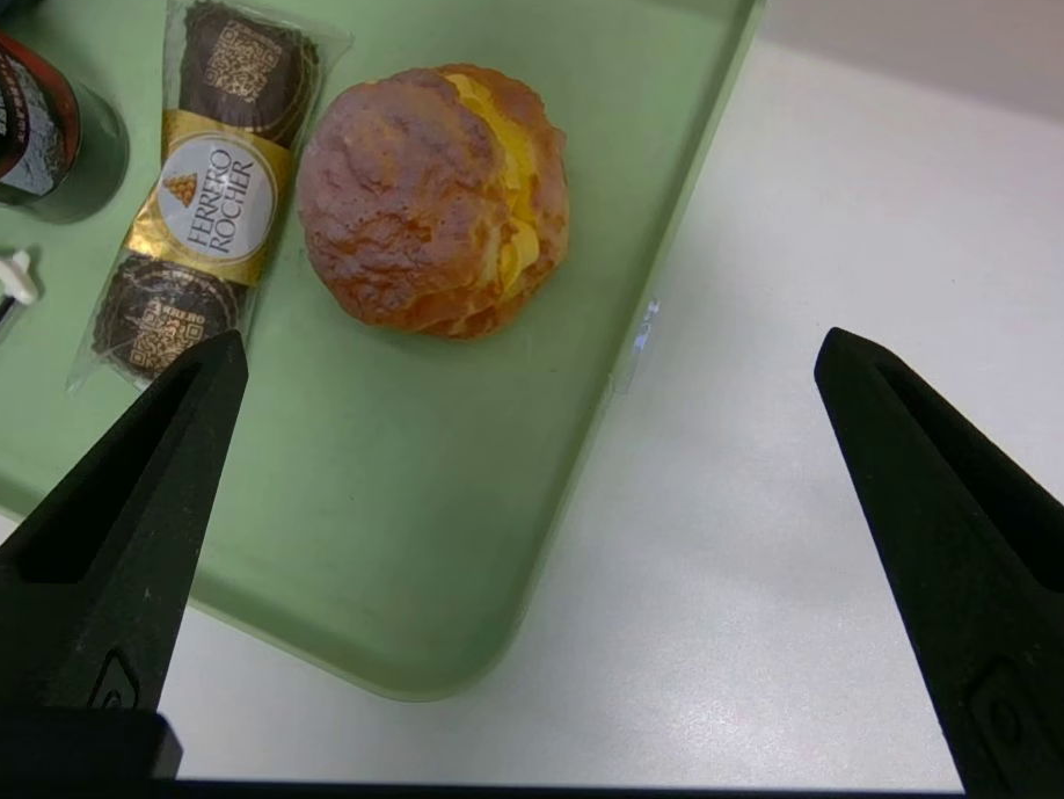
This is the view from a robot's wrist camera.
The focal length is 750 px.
Q: The green tray near (408, 447) from the snack near (435, 200), distance, in inches?
A: Approx. 3.4 inches.
Q: How much is the width of the snack near (435, 200), in inches?
A: Approx. 2.8 inches.
Q: Quick one: the green tray near (408, 447) or the snack near (435, 200), which is farther out from the camera?
A: The green tray.
